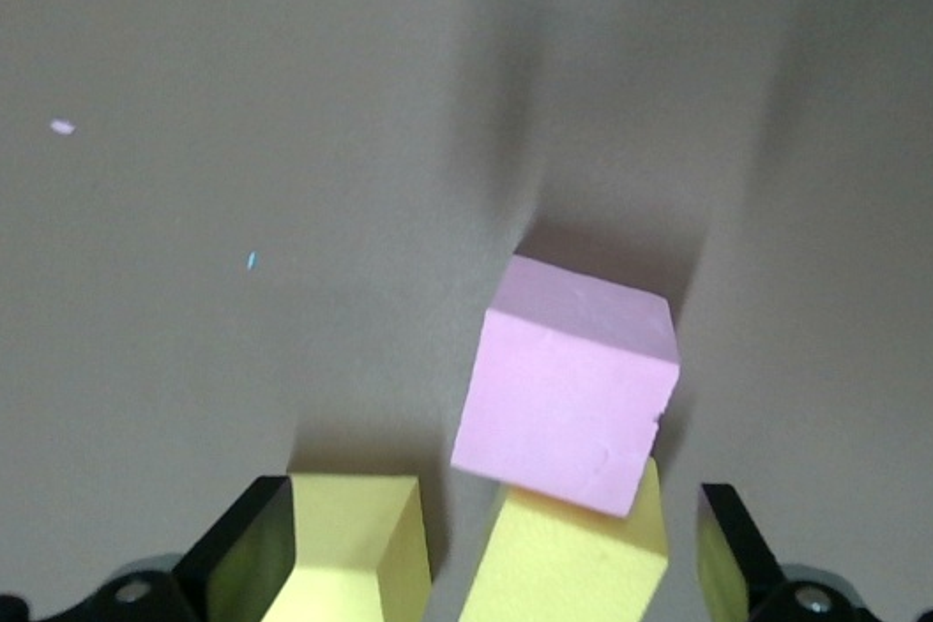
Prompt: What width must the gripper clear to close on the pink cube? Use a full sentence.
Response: The pink cube is approximately 2.4 in in width.

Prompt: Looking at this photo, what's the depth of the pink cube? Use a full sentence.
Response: In this image, the depth of the pink cube is roughly 8.6 in.

